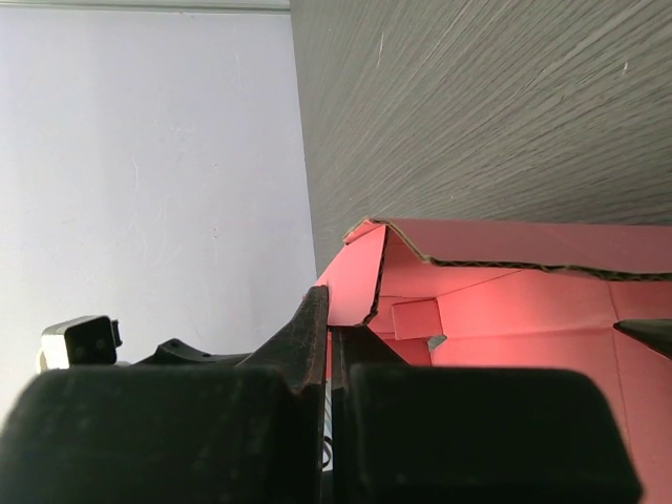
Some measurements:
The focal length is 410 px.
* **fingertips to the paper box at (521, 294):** 7.1 cm
